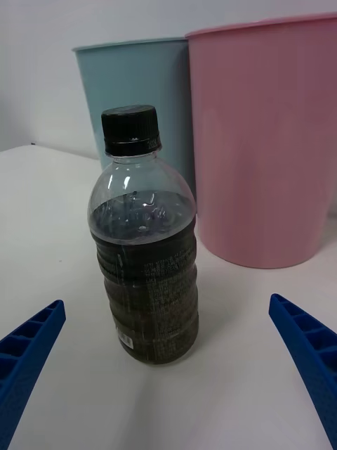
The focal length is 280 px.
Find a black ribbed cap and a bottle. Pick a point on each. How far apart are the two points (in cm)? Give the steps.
Black ribbed cap: at (135, 130), depth ≈ 14.2 cm
Bottle: at (142, 222), depth ≈ 15.2 cm
Offset in the image plane ≈ 4.7 cm
Depth offset = 15.2 - 14.2 = 1.0 cm
Total distance = sqrt(offset in the image plane^2 + depth offset^2) = sqrt(4.7^2 + 1.0^2) = 4.8 cm
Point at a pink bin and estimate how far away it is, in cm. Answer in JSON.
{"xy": [265, 117], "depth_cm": 21.9}
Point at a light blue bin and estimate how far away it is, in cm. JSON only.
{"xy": [161, 74], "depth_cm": 28.8}
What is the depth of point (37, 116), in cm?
76.0
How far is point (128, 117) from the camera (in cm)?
13.9
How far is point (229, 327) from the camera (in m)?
0.242
